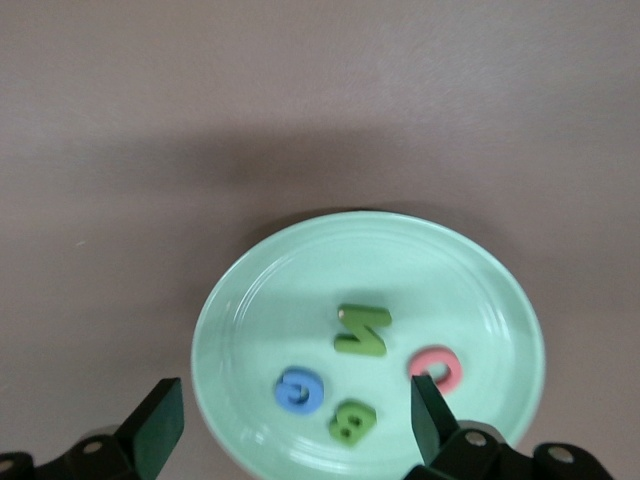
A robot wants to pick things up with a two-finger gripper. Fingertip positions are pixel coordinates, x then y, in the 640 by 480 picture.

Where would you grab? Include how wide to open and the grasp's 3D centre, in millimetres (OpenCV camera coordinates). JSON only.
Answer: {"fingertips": [[357, 378], [367, 273]], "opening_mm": 73, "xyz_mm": [25, 53, 238]}

